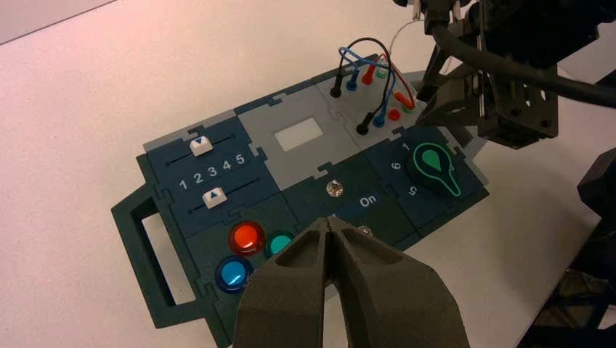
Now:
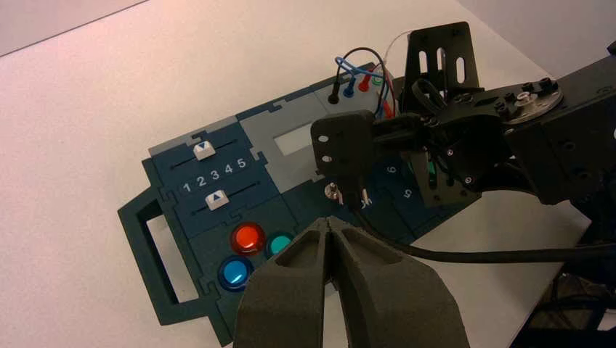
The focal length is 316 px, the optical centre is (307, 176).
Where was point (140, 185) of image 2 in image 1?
[135, 182]
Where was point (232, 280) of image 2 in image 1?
[230, 282]
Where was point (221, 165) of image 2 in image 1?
[218, 161]
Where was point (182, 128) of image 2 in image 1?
[178, 123]
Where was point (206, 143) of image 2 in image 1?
[203, 139]
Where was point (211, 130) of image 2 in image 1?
[208, 124]
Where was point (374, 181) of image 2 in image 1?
[378, 178]
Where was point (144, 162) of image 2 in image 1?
[138, 158]
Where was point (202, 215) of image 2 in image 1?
[199, 214]
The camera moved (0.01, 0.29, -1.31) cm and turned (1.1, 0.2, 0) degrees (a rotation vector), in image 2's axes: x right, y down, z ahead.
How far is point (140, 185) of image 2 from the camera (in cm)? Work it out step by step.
Match in image 1: (135, 182)
Lens distortion: small
Without the rotation = (135, 182) rotated by (-1.1, -0.2, 0) degrees = (133, 188)
Parallax in x = 133 - 140 = -7 px, too small to triangulate
Depth ≈ 39.8 cm
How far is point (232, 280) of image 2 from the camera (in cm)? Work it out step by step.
Match in image 1: (230, 282)
Lens distortion: small
Without the rotation = (230, 282) rotated by (-1.1, -0.2, 0) degrees = (228, 289)
Parallax in y = 289 - 280 = 9 px, too small to triangulate
Depth ≈ 27.8 cm
